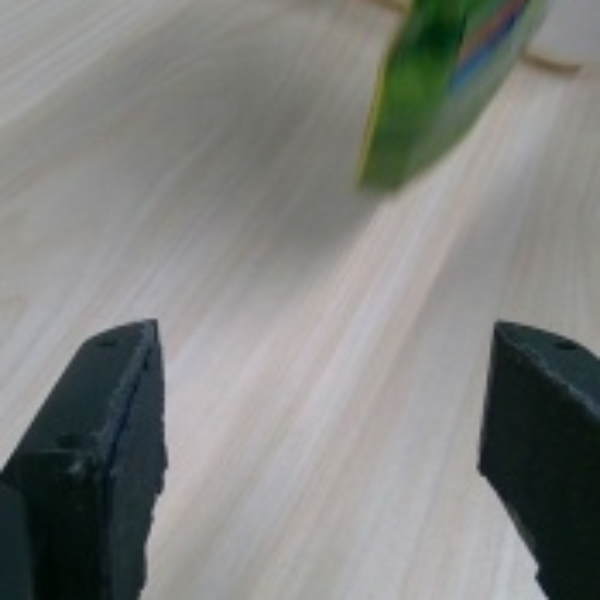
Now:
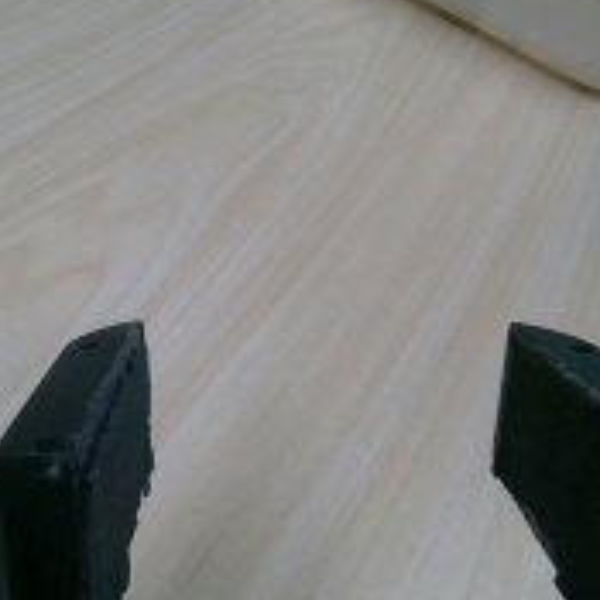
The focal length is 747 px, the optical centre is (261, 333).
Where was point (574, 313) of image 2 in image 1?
[509, 298]
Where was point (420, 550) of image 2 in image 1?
[350, 560]
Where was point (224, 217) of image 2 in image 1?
[147, 234]
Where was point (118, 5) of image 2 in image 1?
[35, 21]
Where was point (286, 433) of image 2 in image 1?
[212, 453]
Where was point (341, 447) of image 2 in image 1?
[269, 462]
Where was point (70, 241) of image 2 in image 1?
out of view
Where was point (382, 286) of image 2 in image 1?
[311, 290]
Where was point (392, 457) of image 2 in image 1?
[322, 467]
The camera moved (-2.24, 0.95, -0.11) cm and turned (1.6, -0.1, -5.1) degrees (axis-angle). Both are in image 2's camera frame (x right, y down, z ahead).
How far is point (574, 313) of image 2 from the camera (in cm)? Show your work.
Match in image 1: (509, 298)
Lens distortion: small
Corrected for the turn = (509, 298) rotated by (-1.6, 0.1, 5.1) degrees = (512, 341)
Disparity in x = 512 − 574 = -62 px
Pixels from centre = 512 − 261 = 251 px
Depth = (focal length × move right − pixels from centre × move ahead) ÷ disparity = (747 × (-2.24) − 251 × (-0.11)) ÷ (-62) = (-1673.28 − (-27.61)) ÷ (-62) = -1645.67 ÷ (-62) = 26.5 cm
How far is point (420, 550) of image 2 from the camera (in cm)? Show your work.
Match in image 1: (350, 560)
Lens distortion: small
Corrected for the turn = (350, 560) rotated by (-1.6, 0.1, 5.1) degrees = (330, 590)
Disparity in x = 330 − 420 = -90 px
Pixels from centre = 330 − 261 = 69 px
Depth = (focal length × move right − pixels from centre × move ahead) ÷ disparity = (747 × (-2.24) − 69 × (-0.11)) ÷ (-90) = (-1673.28 − (-7.59)) ÷ (-90) = -1665.69 ÷ (-90) = 18.5 cm
